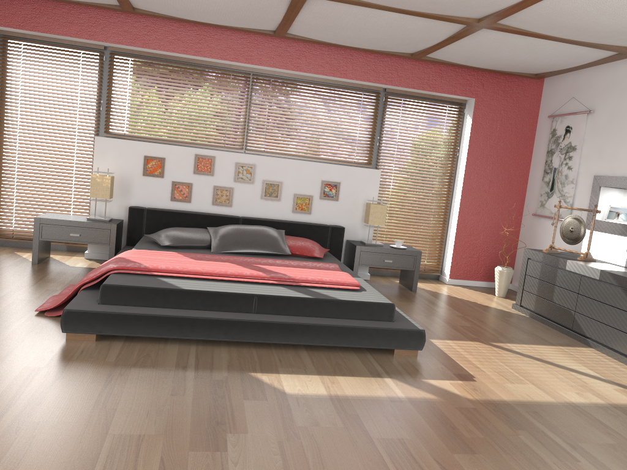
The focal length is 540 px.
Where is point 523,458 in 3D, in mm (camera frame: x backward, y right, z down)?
(-2326, 898, 956)

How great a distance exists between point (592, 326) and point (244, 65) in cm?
402

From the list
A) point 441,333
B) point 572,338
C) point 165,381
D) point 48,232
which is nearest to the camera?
point 165,381

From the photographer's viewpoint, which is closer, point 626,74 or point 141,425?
point 141,425

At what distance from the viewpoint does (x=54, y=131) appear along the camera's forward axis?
17.8 feet

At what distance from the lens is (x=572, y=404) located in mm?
2995

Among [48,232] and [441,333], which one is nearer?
[441,333]

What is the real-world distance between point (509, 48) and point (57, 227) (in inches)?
168

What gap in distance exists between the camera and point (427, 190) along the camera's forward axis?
6.29m

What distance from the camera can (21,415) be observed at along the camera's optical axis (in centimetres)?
220

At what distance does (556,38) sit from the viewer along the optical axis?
430 cm

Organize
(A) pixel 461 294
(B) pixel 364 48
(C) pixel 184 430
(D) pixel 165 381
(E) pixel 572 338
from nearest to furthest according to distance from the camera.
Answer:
1. (C) pixel 184 430
2. (D) pixel 165 381
3. (E) pixel 572 338
4. (B) pixel 364 48
5. (A) pixel 461 294

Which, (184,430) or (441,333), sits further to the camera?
(441,333)

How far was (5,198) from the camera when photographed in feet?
17.8

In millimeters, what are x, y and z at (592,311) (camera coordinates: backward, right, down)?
(-4269, 2193, 599)

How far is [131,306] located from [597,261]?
3904 mm

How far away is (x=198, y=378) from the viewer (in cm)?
277

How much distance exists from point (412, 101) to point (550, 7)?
251cm

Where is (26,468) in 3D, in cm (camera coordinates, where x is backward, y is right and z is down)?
(-185, -98, 80)

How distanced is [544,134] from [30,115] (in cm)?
539

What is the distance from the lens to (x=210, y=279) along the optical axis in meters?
3.64

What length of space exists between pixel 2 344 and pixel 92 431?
3.70 feet

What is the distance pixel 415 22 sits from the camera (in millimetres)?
4278
